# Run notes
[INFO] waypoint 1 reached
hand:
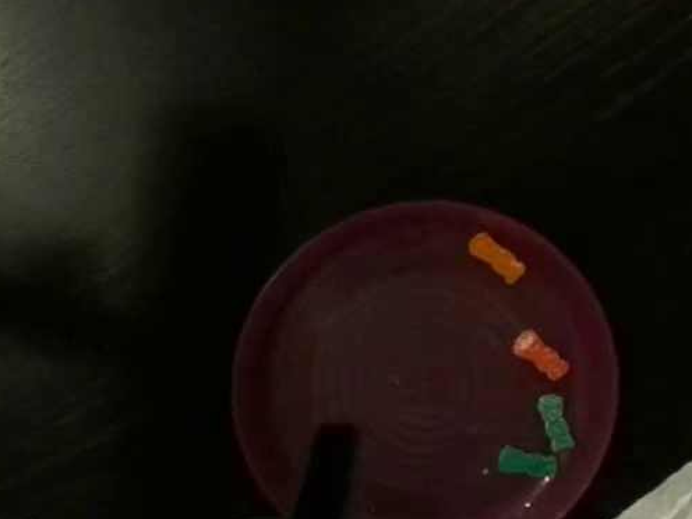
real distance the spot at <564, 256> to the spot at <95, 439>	246 millimetres
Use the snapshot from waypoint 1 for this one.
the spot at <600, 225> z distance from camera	492 millimetres
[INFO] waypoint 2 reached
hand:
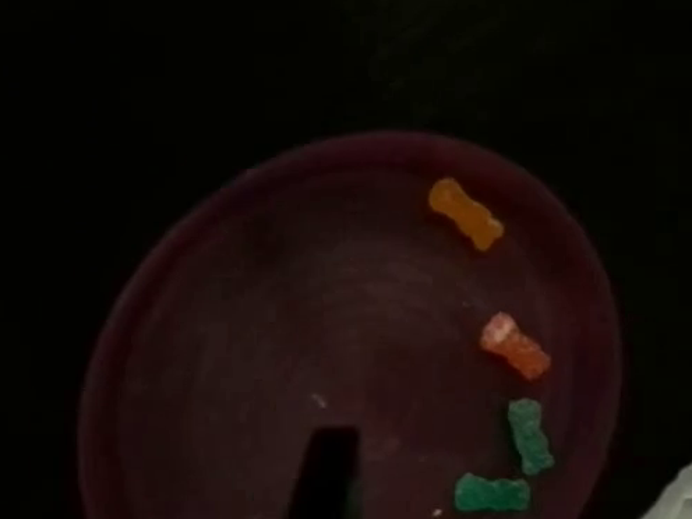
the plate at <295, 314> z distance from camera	327 millimetres
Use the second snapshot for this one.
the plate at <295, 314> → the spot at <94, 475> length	78 millimetres
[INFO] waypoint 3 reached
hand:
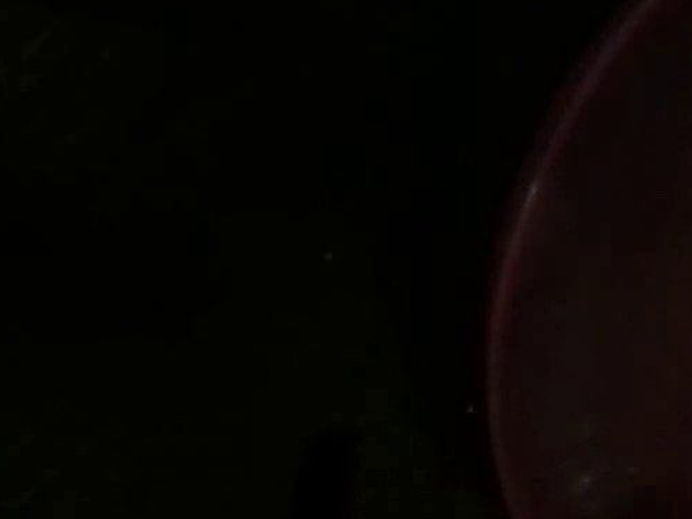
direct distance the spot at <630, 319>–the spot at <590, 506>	45 millimetres
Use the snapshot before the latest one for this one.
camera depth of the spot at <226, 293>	317 millimetres
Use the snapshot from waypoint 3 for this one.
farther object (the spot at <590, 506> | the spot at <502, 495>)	the spot at <590, 506>
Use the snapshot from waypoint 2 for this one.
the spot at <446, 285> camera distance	344 millimetres
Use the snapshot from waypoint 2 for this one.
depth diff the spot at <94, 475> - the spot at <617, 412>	-59 millimetres
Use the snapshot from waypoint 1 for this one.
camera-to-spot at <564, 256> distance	494 millimetres
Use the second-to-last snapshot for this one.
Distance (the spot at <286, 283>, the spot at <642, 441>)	165 millimetres
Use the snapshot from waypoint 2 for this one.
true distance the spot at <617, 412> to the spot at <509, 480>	47 millimetres
